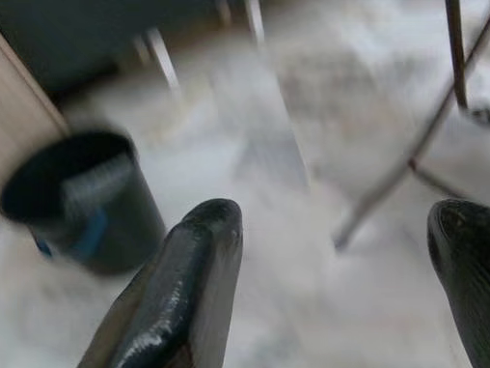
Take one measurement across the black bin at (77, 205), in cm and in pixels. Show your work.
True size ≈ 32.1 cm
Opposite edges: (53, 143), (103, 273)
Size in pixels = sqrt((103 - 53)^2 + (273 - 143)^2) = 139 px
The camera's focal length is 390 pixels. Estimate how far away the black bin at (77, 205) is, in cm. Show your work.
Depth = focal length * true size / size in pixels = 390 * 32.1 / 139 = 90.1 cm
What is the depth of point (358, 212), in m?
0.99
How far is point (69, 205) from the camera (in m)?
0.83
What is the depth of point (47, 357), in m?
0.88
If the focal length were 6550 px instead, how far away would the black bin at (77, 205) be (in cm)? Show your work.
Depth = focal length * true size / size in pixels = 6550 * 32.1 / 139 = 1512.6 cm
